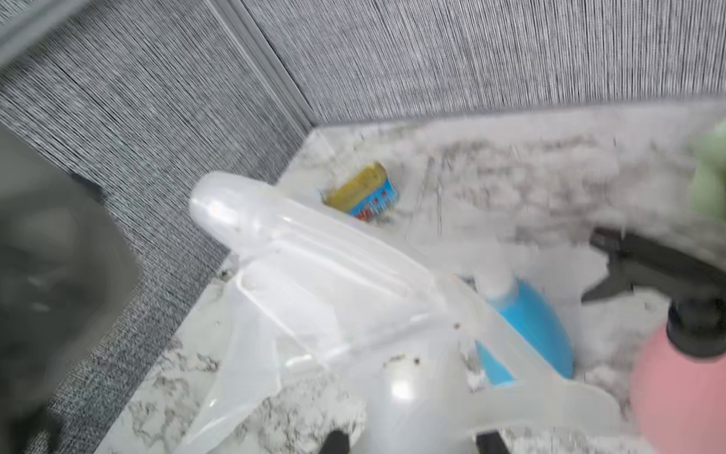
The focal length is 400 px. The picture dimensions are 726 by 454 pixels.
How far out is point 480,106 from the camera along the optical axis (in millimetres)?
658

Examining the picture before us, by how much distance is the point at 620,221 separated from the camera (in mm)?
412

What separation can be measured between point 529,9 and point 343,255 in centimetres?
55.0

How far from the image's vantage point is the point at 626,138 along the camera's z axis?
46.7 cm

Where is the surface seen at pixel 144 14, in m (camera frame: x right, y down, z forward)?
(-0.339, -0.313, 0.685)

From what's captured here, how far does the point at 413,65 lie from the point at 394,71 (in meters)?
0.042

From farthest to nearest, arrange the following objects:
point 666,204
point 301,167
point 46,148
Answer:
point 301,167 > point 46,148 > point 666,204

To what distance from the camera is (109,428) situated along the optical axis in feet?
2.258

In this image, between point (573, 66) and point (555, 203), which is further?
point (573, 66)

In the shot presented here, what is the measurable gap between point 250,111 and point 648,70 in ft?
2.272

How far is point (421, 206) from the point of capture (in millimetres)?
587

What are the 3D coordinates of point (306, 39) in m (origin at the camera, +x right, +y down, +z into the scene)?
(-0.097, -0.316, 0.746)

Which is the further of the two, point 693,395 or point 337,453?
point 693,395

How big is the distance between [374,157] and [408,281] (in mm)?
633

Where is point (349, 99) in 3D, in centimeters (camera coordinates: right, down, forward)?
(-2.2, -23.6, 80.5)

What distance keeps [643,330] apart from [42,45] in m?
0.798

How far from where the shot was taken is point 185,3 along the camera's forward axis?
0.729 meters

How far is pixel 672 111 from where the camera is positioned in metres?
0.452

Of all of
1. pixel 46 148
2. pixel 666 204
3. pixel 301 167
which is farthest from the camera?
pixel 301 167

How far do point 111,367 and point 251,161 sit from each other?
0.405m

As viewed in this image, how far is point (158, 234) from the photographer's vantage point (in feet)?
2.370

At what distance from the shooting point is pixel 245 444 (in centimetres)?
50.1
